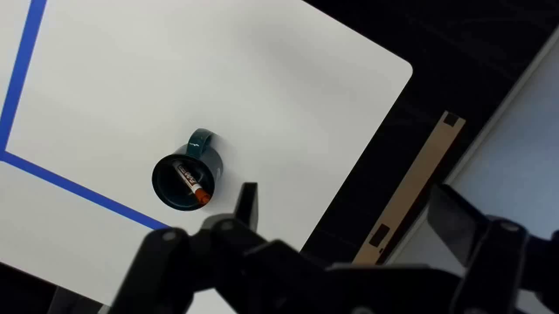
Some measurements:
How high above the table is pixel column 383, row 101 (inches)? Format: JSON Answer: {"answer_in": 0.0}
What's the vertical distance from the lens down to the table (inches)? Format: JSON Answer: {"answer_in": 22.7}
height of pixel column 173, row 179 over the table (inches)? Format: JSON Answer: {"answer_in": 2.1}
